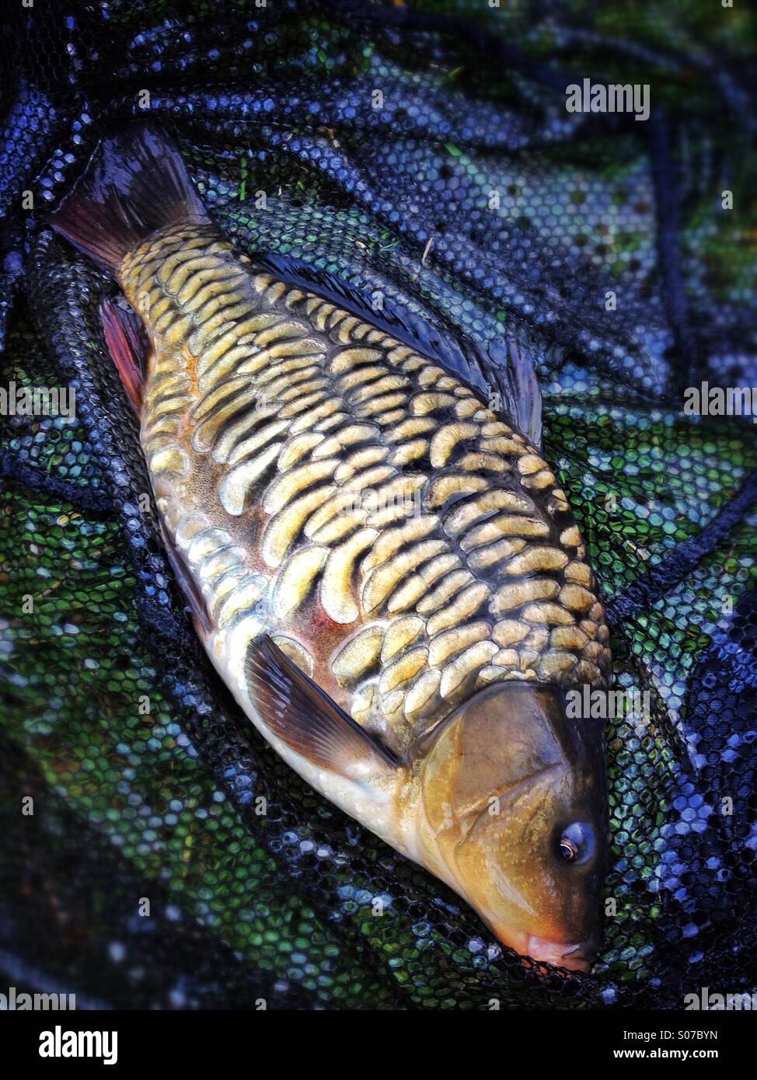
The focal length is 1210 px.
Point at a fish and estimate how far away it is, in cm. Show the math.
Position in the image: (362, 557)
Edge pixels: (102, 143), (595, 952)
Size in the image = √((595 − 102)² + (952 − 143)²) = 947 px
Actual size ≈ 38.0 cm
Depth = focal length × actual size ÷ size in the image = 1210 × 38.0 ÷ 947 = 48.6 cm
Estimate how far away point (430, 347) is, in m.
0.53
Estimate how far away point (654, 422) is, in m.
0.57
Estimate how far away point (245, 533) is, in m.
0.50
